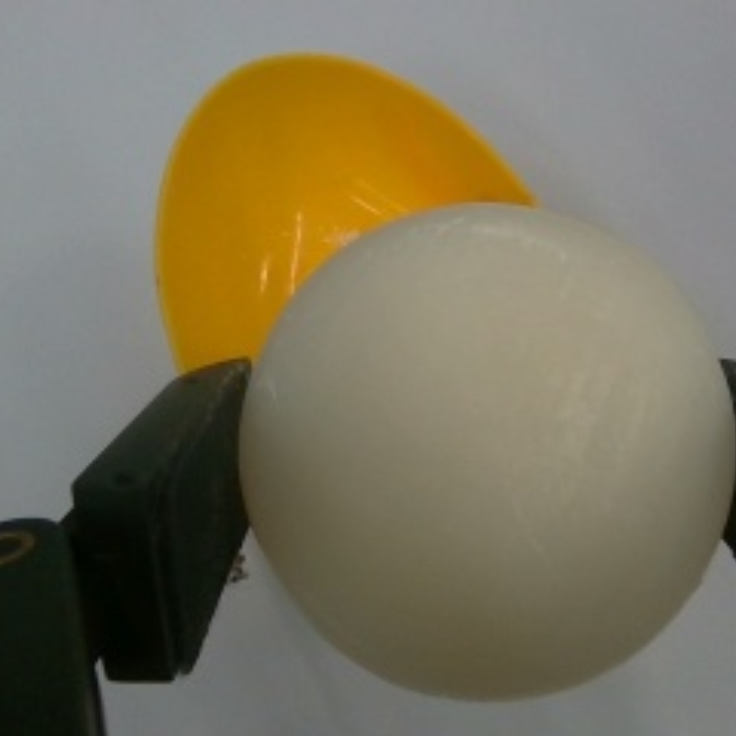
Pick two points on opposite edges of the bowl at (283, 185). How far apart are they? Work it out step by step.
Physical size: about 6.8 cm
Edges: (158, 260), (443, 104)
Size in pixels = sqrt((443 - 158)^2 + (260 - 104)^2) = 325 px
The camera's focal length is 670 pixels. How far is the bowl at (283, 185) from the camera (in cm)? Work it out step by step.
Depth = focal length * physical size / size in pixels = 670 * 6.8 / 325 = 14.0 cm
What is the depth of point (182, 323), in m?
0.133
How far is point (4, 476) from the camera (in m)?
0.178
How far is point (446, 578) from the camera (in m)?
0.079
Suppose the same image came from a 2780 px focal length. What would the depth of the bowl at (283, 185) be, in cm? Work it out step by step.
Depth = focal length * physical size / size in pixels = 2780 * 6.8 / 325 = 58.2 cm
